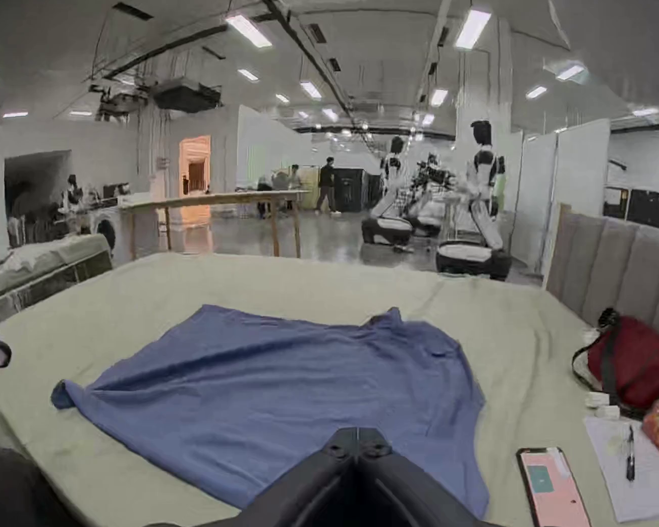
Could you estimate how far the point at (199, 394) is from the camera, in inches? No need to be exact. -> About 16 in from the camera.
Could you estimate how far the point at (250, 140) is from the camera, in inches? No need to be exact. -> About 287 in from the camera.
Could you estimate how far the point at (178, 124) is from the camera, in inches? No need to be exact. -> About 277 in from the camera.
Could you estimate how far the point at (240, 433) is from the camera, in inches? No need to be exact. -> About 13 in from the camera.
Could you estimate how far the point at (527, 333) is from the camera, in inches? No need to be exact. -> About 23 in from the camera.
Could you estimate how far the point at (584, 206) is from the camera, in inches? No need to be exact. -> About 76 in from the camera.
